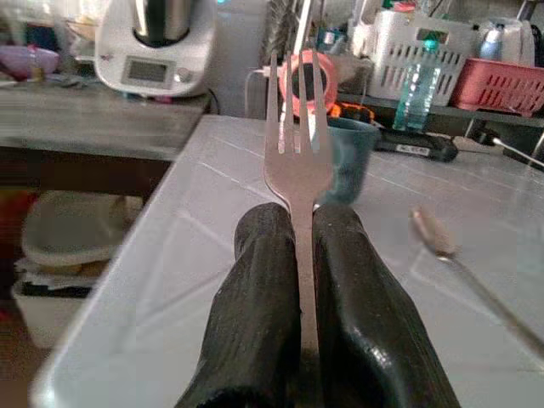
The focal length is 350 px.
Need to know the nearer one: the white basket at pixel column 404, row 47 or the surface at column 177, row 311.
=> The surface at column 177, row 311 is the nearer one.
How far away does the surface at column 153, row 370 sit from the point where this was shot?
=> Roughly 16.6 centimeters.
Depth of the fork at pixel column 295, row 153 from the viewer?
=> Approximately 12.8 centimeters.
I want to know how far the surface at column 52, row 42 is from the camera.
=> I'd say 103.5 centimeters.
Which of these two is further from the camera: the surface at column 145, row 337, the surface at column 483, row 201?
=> That would be the surface at column 483, row 201.
